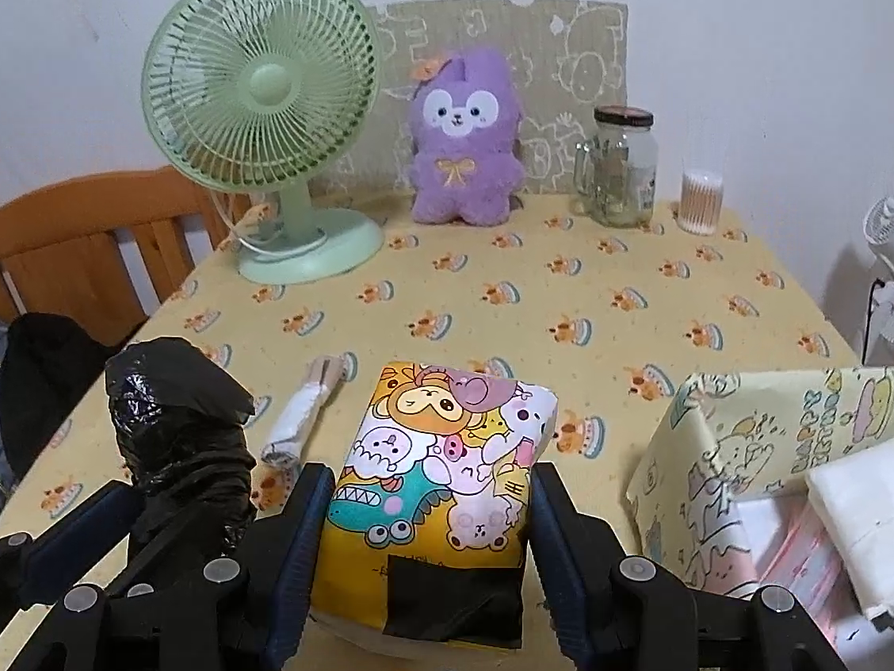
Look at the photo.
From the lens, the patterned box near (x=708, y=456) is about 15.1 centimetres away.
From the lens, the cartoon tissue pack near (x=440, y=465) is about 11.3 centimetres away.
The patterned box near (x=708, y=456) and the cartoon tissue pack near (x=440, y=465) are 10.5 centimetres apart.
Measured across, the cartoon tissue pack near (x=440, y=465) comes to 4.5 centimetres.
